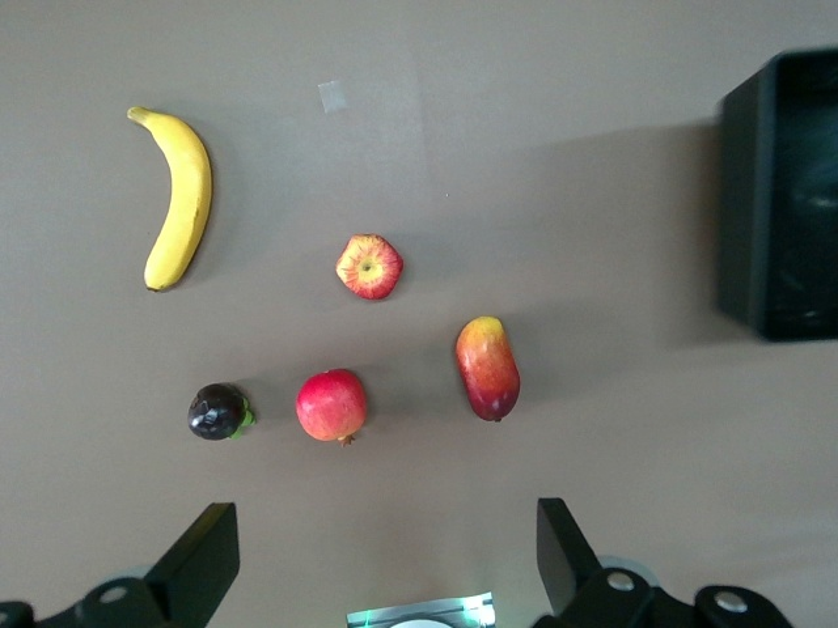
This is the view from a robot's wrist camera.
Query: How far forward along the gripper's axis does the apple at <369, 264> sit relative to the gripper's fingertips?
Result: Projected onto the approach axis, the distance from the fingertips to the apple at <369, 264> comes to 36.4 centimeters.
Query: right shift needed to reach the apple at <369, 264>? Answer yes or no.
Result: No.
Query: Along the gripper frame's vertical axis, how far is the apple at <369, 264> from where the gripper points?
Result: The gripper's vertical error to the apple at <369, 264>, expressed in its own frame, is 8.7 centimeters up.
